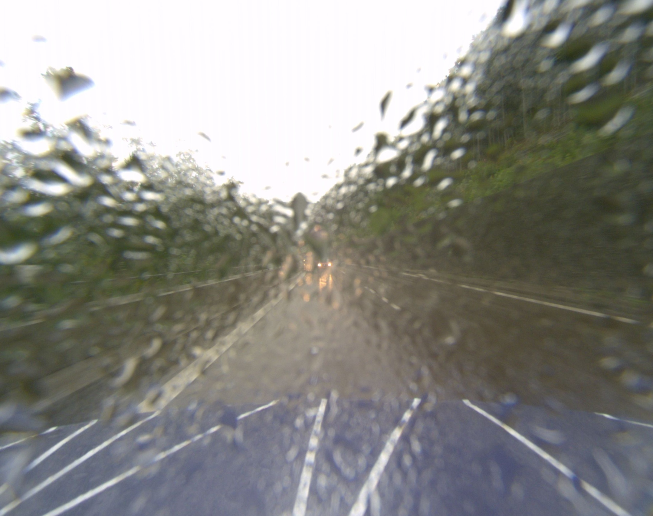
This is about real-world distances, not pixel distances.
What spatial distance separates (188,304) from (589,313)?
10209 mm

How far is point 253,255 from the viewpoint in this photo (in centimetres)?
3436

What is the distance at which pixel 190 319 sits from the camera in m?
7.01

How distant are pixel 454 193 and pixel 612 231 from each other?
32.2 m

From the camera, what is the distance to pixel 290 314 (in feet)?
26.1

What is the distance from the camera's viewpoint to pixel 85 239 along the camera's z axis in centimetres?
2201

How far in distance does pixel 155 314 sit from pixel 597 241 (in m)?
12.0

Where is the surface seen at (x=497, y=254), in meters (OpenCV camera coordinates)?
(7.97, -0.16, 12.93)

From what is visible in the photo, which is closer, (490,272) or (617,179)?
(617,179)

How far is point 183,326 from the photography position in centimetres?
651

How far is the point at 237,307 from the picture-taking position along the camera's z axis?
899 cm

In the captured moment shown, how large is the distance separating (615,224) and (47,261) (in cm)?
1743

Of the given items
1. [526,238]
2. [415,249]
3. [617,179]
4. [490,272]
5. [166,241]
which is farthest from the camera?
[415,249]

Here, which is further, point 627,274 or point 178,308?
point 627,274

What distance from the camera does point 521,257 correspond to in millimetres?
11267

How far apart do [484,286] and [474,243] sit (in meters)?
3.55

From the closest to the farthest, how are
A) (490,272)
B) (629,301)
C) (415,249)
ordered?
(629,301) < (490,272) < (415,249)

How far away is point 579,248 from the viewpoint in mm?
8773

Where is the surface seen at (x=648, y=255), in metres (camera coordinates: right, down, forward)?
(7.90, -0.05, 6.82)

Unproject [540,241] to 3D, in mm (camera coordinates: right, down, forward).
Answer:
(8068, -599, 10457)

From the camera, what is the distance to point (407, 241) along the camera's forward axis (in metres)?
27.6

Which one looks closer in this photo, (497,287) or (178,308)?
(178,308)

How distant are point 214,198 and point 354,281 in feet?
120
